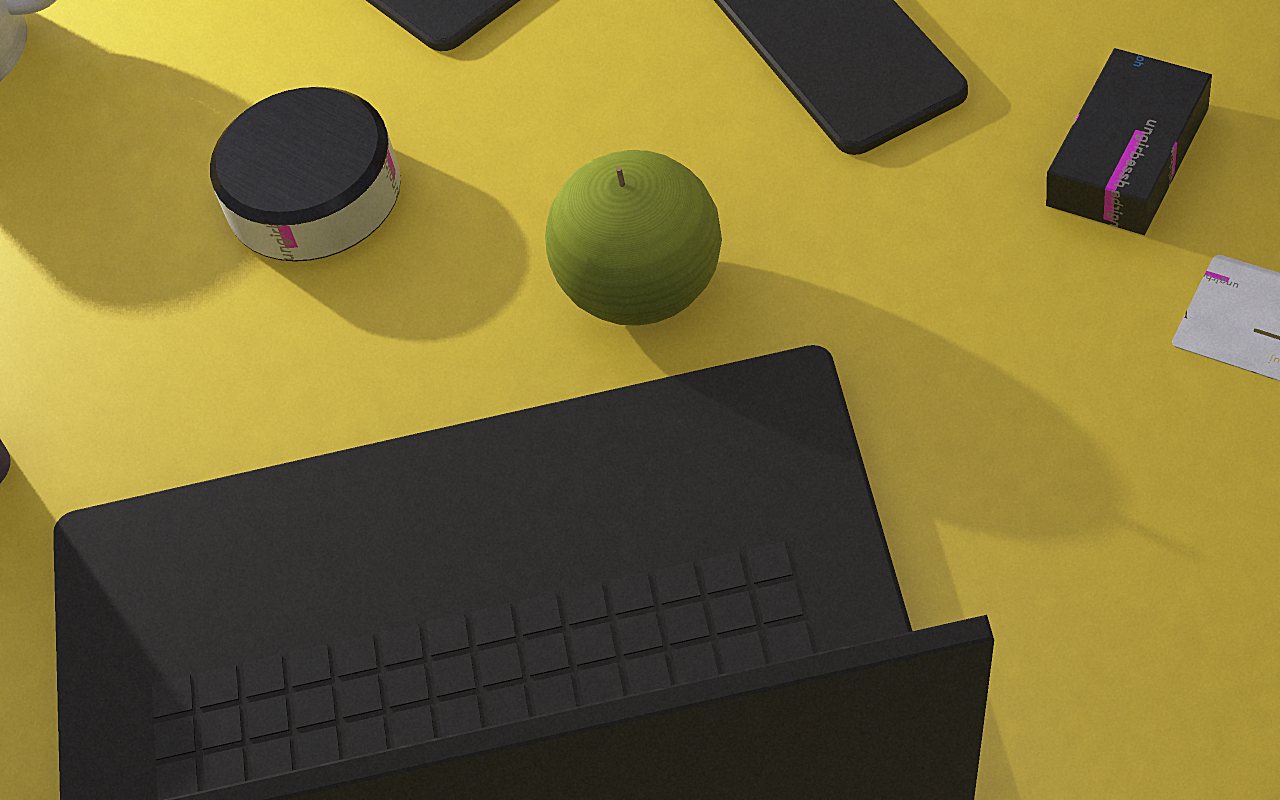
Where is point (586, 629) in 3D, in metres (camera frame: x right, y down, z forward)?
(-0.021, 0.092, 0.897)

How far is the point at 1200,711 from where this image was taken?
33.69 inches

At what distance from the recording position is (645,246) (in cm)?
94.6

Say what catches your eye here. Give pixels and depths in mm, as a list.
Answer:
- box (1128, 141): 992 mm

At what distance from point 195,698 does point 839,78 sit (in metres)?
0.42

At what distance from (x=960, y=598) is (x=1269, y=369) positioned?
17.0 centimetres

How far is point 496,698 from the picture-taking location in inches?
34.83

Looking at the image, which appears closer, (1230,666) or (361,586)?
(1230,666)

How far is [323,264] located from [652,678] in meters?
0.28

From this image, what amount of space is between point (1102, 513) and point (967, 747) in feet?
0.68

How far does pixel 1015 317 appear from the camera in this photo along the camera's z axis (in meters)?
0.97

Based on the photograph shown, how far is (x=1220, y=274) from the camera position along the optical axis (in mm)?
973

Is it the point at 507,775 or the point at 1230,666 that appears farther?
the point at 1230,666

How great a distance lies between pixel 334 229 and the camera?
1030 mm

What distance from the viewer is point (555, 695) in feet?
2.89

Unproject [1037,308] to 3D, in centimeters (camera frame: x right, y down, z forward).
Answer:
(17.3, -4.0, 97.6)

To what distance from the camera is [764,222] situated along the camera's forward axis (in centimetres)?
102.5
